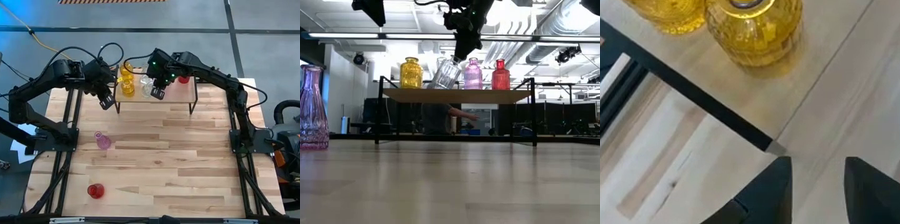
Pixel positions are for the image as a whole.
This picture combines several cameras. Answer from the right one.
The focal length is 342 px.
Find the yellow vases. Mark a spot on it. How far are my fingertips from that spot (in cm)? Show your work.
Where the fingertips would meet: at (823, 173), depth ≈ 11.0 cm
Yellow vases: at (753, 10), depth ≈ 18.3 cm
Forward = object depth − fingertip depth = 18.3 − 11.0 = 7.3 cm
Right of the fingertips ≈ -3.1 cm
Down from the fingertips ≈ -7.4 cm
Total distance = √(forward² + right² + down²) = √(7.3² + (-3.1)² + (-7.4)²) = 10.8 cm
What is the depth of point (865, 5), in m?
0.276
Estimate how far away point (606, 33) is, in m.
0.256
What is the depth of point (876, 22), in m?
0.425
